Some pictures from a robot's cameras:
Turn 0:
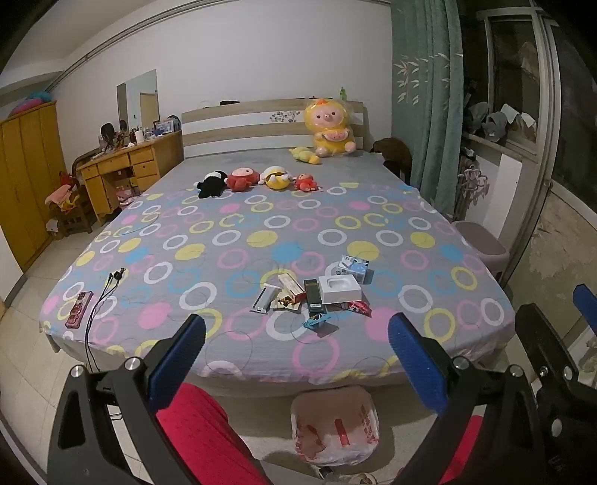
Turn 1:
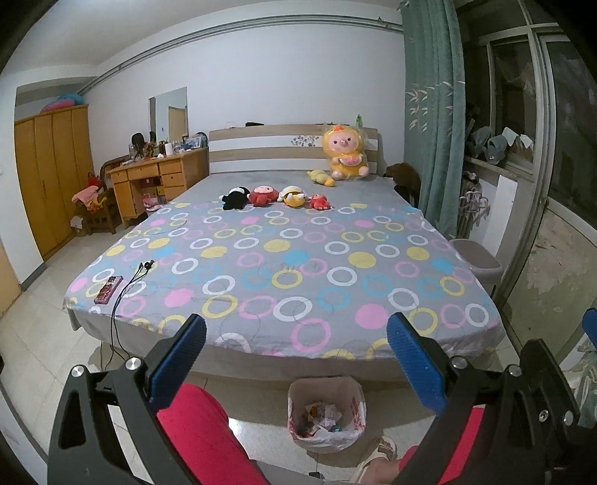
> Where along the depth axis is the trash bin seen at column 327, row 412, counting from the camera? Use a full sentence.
The scene depth at the trash bin seen at column 327, row 412 is 63.7 cm.
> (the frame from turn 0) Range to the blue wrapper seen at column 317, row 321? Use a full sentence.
The image puts the blue wrapper seen at column 317, row 321 at a depth of 47.3 cm.
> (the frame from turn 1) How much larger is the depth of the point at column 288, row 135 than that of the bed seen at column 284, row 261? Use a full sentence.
Measured from the camera, the point at column 288, row 135 sits behind the bed seen at column 284, row 261 by 122.3 cm.
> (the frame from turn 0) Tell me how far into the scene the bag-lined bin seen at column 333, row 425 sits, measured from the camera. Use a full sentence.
The image puts the bag-lined bin seen at column 333, row 425 at a depth of 62.1 cm.
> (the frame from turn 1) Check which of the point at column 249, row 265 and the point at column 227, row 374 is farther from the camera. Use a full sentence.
In terms of distance to the camera, between the point at column 249, row 265 and the point at column 227, row 374 the larger belongs to the point at column 249, row 265.
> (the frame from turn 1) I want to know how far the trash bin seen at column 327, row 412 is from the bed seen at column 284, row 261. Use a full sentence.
The trash bin seen at column 327, row 412 and the bed seen at column 284, row 261 sit about 57.7 cm from each other.
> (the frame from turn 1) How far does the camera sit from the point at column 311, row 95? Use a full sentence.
The point at column 311, row 95 appears at a camera distance of 191.3 cm.
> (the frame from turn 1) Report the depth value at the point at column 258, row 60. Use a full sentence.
Seen from the camera, the point at column 258, row 60 lies at a depth of 173.5 cm.
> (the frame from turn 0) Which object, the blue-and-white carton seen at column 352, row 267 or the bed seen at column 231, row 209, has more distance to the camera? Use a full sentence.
Depth comparison of the blue-and-white carton seen at column 352, row 267 and the bed seen at column 231, row 209: the farther is the bed.
